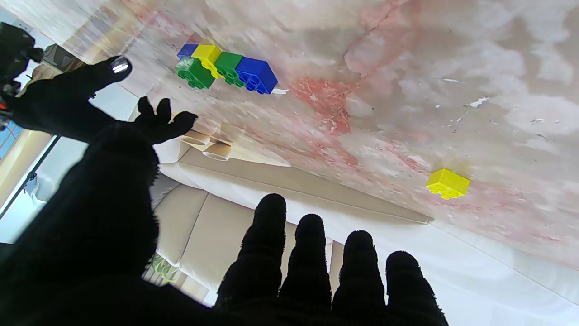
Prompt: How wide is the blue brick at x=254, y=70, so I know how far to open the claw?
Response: 45 mm

